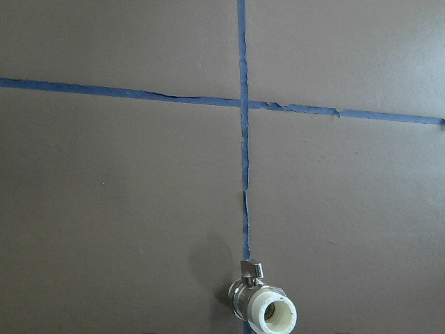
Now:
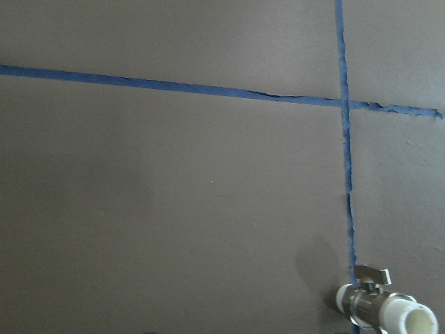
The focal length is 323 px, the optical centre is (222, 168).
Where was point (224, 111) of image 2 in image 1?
[119, 112]
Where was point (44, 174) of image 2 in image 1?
out of view
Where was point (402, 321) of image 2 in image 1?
[262, 313]
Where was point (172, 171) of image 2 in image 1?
[61, 173]
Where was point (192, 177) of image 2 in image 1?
[83, 179]
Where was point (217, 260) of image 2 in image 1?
[108, 260]
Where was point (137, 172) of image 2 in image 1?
[24, 174]
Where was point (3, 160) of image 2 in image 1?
out of view
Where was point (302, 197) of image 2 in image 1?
[198, 196]
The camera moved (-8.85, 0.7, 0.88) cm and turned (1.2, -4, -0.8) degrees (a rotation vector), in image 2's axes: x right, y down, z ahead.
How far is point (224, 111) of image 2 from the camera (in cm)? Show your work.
Match in image 1: (119, 112)
Lens distortion: small
Without the rotation = (119, 112) rotated by (-1.2, 4, 0.8) degrees = (144, 119)
Disparity in x = 144 - 224 = -80 px
Pixels from centre = 144 - 222 = -78 px
Depth = (focal length × move right - pixels from centre × move ahead) / disparity = (323 × (-8.85) - (-78) × 0.88) / (-80) = (-2858.55 - (-68.64)) / (-80) = -2789.91 / (-80) = 34.9 cm
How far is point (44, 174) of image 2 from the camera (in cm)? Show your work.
Match in image 1: out of view, so can't triangulate
Estimated depth ≈ 30.9 cm
